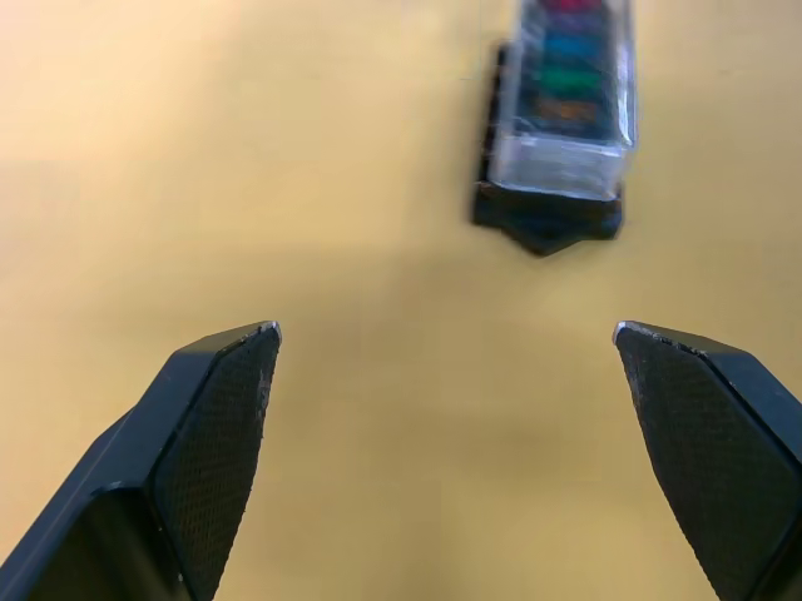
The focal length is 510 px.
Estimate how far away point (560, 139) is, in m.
0.159
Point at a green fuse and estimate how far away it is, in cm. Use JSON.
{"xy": [558, 80], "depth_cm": 17.0}
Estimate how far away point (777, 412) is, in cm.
6.4
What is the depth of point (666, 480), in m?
0.087
